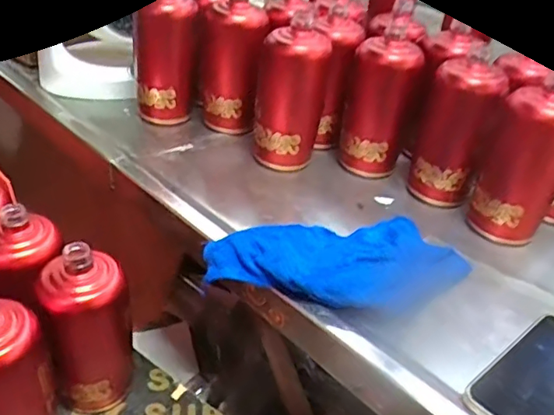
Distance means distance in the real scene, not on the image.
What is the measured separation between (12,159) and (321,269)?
997mm

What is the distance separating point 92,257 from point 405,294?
299 mm

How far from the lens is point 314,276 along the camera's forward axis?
48.9cm

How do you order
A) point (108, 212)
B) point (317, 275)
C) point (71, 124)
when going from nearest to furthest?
point (317, 275) < point (71, 124) < point (108, 212)

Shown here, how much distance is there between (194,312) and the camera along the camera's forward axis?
0.985 metres

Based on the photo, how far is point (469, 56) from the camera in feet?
1.989

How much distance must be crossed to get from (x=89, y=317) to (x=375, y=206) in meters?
0.340

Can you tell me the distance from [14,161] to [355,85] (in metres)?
0.896

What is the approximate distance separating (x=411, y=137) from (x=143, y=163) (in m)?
0.332

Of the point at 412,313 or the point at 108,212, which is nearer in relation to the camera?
the point at 412,313

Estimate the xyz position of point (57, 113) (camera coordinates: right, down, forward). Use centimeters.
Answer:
(-30.7, -13.2, 77.6)

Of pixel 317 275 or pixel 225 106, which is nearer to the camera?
pixel 317 275

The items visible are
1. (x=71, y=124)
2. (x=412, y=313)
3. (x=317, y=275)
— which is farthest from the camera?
(x=71, y=124)

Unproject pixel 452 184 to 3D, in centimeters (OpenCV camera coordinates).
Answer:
(20.5, -2.7, 65.0)

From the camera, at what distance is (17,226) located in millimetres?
541

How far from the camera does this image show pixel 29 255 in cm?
54.7

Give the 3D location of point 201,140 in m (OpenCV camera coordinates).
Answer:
(-0.100, -0.089, 0.733)

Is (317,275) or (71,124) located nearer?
(317,275)

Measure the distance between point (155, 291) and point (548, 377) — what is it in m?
0.724

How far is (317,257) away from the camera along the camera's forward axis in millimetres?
500

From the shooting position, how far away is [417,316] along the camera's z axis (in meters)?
0.540

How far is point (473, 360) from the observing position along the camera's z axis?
0.510m

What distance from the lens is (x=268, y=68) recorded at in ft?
2.137
